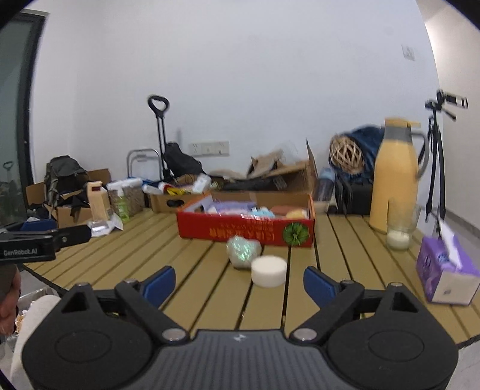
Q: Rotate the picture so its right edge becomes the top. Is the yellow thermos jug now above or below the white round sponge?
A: Above
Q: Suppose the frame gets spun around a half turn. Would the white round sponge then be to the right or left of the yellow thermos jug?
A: Right
